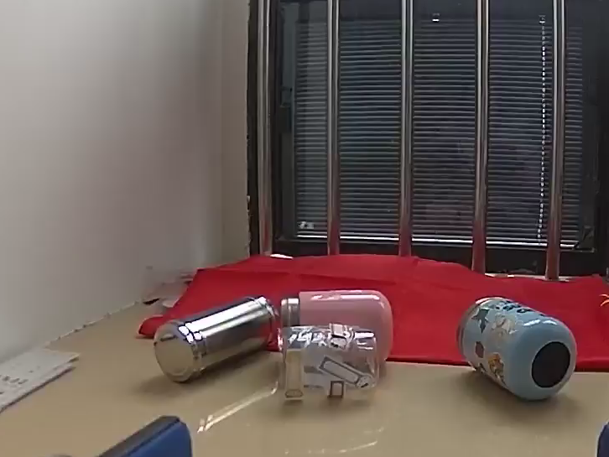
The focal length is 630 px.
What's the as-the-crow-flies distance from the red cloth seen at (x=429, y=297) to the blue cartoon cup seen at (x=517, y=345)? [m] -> Roughly 0.303 meters in a straight line.
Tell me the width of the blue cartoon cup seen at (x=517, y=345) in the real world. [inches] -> That'd be about 3.0 inches.
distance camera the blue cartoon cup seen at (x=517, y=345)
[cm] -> Looks like 56.4 centimeters.
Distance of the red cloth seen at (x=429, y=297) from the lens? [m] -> 0.857 meters.
